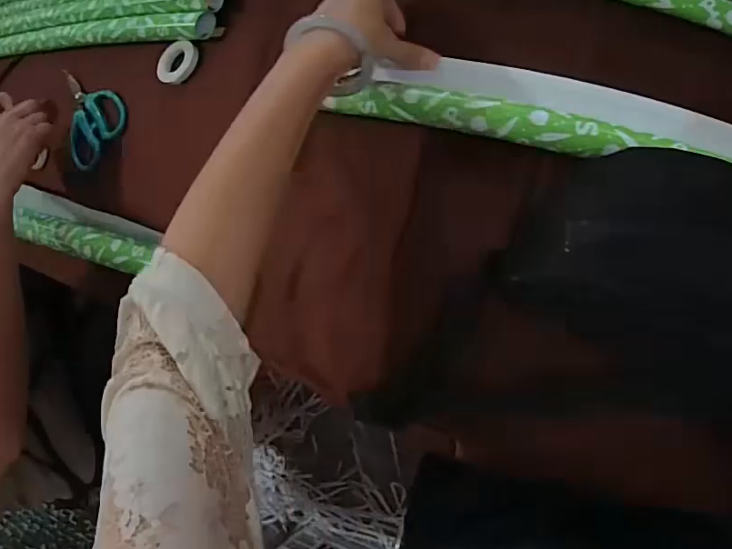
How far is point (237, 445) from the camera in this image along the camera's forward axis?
27.9 centimetres

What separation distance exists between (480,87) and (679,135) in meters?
0.148

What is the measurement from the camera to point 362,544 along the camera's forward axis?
4.003 feet

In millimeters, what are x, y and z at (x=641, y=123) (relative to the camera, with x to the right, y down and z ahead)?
(185, -113, 347)

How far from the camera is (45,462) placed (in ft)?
2.140

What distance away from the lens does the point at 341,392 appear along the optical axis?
44.6 centimetres

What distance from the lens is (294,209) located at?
0.460m

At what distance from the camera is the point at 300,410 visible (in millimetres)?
1278

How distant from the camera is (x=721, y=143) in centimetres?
32.7

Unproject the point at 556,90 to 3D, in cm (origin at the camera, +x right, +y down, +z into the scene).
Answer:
(13.4, -14.1, 38.4)

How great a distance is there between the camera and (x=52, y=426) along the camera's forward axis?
0.729 m

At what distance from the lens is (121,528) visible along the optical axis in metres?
0.208

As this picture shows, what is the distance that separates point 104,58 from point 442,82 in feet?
1.394

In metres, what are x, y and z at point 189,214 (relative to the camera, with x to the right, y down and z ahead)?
(-0.103, -0.037, 0.312)
